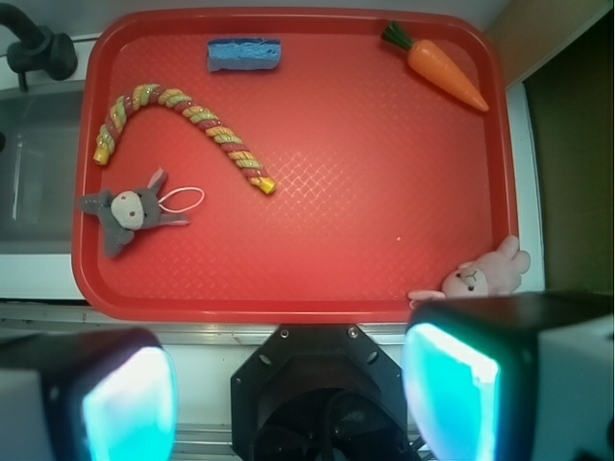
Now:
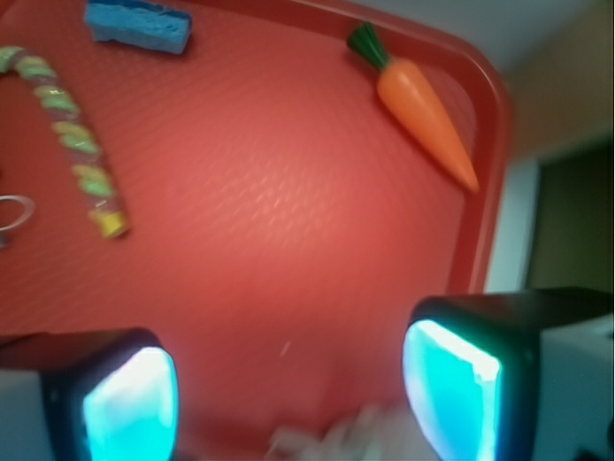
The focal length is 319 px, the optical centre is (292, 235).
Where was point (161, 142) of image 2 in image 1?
[279, 128]
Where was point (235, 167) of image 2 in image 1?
[332, 132]
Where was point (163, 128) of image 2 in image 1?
[278, 118]
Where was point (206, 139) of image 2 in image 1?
[307, 119]
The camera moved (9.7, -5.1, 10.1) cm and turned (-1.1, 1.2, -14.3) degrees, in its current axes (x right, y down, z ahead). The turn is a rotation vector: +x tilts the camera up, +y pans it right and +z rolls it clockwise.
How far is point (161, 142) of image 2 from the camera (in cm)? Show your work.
Same point in image 1: (279, 128)
Lens distortion: small
With the camera's turn undone = (279, 128) rotated by (1.1, -1.2, 14.3) degrees = (300, 120)
Disparity in x = 300 - 161 = 139 px
Pixels from centre = 300 - 292 = 8 px
Depth = (focal length · move right - pixels from centre · move ahead) / disparity = (319 · 9.7 - 8 · 10.1) / 139 = (3094.3 - 80.8) / 139 = 3013.5 / 139 = 21.7 cm
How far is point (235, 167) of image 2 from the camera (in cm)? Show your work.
Same point in image 1: (332, 132)
Lens distortion: small
With the camera's turn undone = (332, 132) rotated by (1.1, -1.2, 14.3) degrees = (351, 138)
Disparity in x = 351 - 235 = 116 px
Pixels from centre = 351 - 292 = 59 px
Depth = (focal length · move right - pixels from centre · move ahead) / disparity = (319 · 9.7 - 59 · 10.1) / 116 = (3094.3 - 595.9) / 116 = 2498.4 / 116 = 21.5 cm
